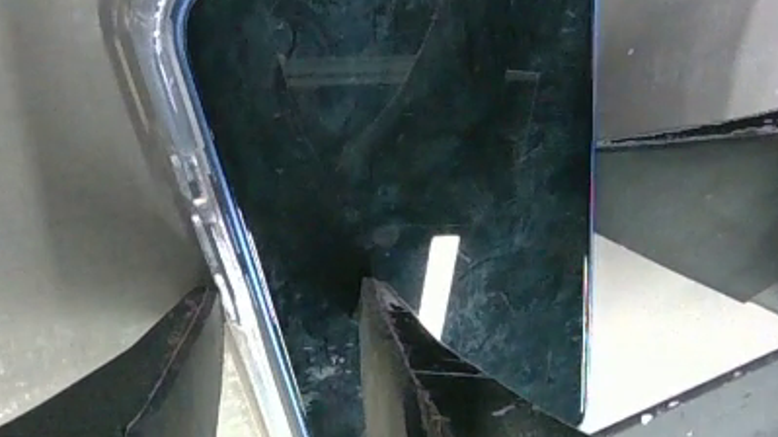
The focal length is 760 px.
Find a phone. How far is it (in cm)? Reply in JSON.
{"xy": [365, 51], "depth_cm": 12.2}
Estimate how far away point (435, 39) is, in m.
0.13
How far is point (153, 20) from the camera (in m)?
0.11
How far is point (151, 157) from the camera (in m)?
0.13
